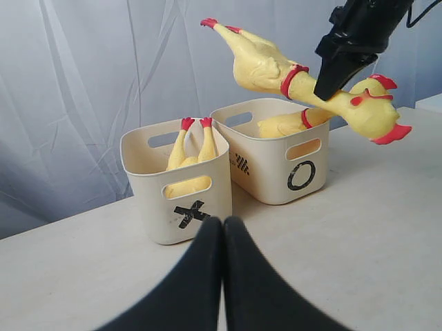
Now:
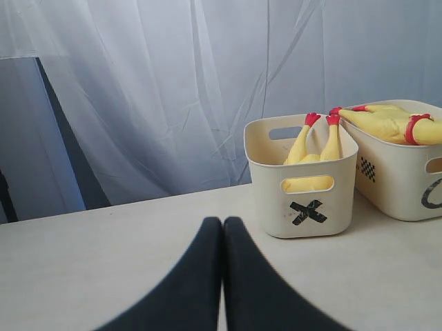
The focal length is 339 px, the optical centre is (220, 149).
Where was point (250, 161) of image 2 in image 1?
[128, 173]
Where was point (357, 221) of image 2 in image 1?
[237, 213]
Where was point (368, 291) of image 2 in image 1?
hidden
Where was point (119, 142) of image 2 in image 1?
out of view
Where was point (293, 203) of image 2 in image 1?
[176, 207]
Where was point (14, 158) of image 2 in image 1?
out of view
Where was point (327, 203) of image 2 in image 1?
[208, 202]
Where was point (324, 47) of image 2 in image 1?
[190, 53]
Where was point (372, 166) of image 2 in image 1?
[245, 160]
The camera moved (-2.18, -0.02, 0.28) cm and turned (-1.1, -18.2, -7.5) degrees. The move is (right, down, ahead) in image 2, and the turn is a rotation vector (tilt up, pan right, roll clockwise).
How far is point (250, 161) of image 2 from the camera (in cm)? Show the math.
In image 1: (128, 173)
Lens distortion: small
With the camera's turn undone = (128, 173) rotated by (1.1, 18.2, 7.5) degrees = (236, 161)
Disparity in x = 236 - 250 = -14 px
Pixels from centre = 236 - 220 = 16 px
Depth = (focal length * move right - pixels from centre * move ahead) / disparity = (339 * (-2.18) - 16 * 0.28) / (-14) = (-739.02 - 4.48) / (-14) = -743.5 / (-14) = 53.1 cm
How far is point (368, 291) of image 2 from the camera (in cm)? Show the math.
In image 1: hidden, so can't triangulate
Estimated depth ~ 45.5 cm
